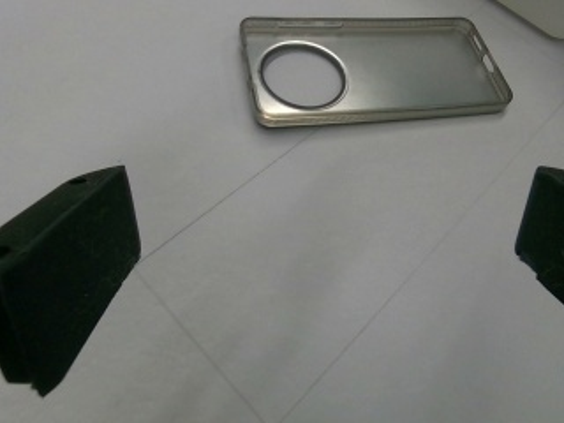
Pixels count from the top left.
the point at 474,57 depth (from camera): 25.9 cm
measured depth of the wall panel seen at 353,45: no wall panel visible
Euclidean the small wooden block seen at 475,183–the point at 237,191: small wooden block not found
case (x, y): 376,73
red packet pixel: not found
